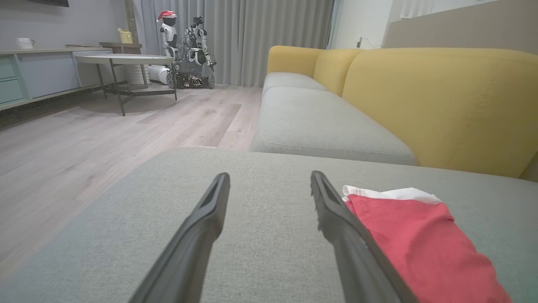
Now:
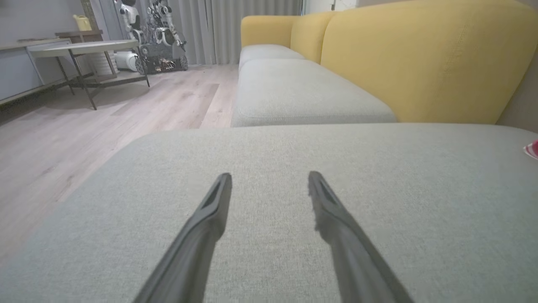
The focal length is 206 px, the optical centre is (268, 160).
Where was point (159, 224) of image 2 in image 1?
hidden
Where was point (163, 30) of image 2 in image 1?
[196, 50]
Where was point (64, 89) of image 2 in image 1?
[98, 92]
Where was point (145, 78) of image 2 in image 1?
[174, 92]
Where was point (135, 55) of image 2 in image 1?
[167, 70]
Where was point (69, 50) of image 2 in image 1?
[110, 60]
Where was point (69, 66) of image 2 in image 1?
[106, 73]
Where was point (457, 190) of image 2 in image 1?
[478, 247]
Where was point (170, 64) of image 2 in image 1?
[199, 81]
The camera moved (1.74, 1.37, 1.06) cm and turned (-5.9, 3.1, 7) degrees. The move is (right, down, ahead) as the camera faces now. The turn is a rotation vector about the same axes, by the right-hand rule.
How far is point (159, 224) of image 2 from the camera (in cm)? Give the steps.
Match in image 1: hidden, so can't triangulate
Depth by eye ~ 24.3 cm
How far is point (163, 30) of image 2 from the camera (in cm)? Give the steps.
Match in image 1: (196, 50)
Lens distortion: small
Corrected for the turn = (196, 50) rotated by (5.9, -3.1, -7) degrees = (163, 30)
Disparity in x = 163 - 163 = 0 px, too small to triangulate
Depth by eye ~ 275.0 cm
